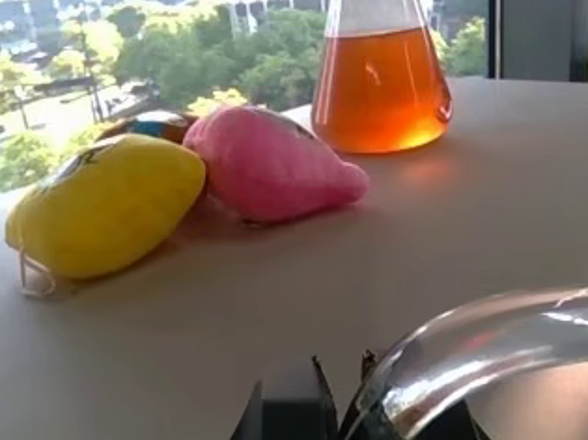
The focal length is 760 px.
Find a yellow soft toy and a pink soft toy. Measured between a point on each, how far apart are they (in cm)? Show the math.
Yellow soft toy: at (84, 222), depth ≈ 33.4 cm
Pink soft toy: at (271, 170), depth ≈ 36.6 cm
Offset across the image ≈ 8.8 cm
Depth offset = 36.6 − 33.4 = 3.2 cm
Total distance = √(offset across the image² + depth offset²) = √(8.8² + 3.2²) = 9.4 cm
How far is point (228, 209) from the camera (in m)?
0.391
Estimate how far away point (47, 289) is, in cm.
34.4
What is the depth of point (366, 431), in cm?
7.8
